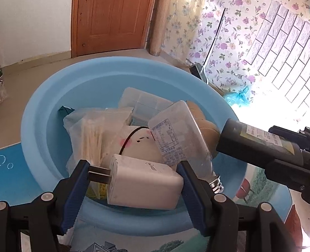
- front-most of the white charger located at (144, 187), the spot at (186, 47): The white charger located at (144, 187)
- the blue basin located at (42, 111) depth estimate: 157 millimetres
- larger camera distance the spot at (174, 77) or the spot at (8, 114): The spot at (8, 114)
- viewer distance to the spot at (36, 129): 133 millimetres
- distance from camera to the spot at (249, 4): 932 millimetres
- depth of the spot at (217, 2): 1117 millimetres
- lens-to-spot at (79, 13) distance: 1158 millimetres
